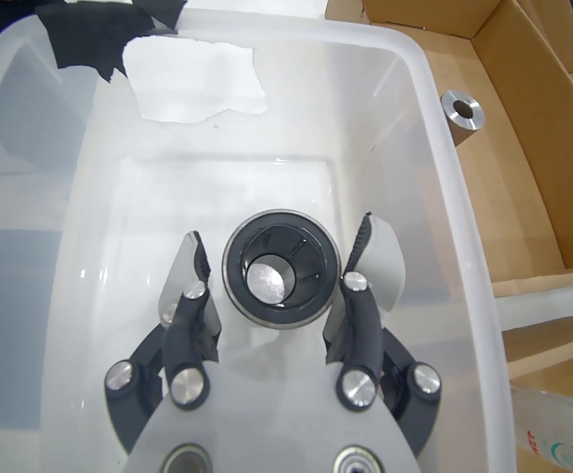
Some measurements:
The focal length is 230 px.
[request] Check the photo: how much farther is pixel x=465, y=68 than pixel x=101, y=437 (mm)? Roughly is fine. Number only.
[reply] 122
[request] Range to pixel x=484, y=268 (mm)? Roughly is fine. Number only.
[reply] 77
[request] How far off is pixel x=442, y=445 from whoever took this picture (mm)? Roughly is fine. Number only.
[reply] 82
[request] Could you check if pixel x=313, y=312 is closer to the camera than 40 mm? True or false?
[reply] false
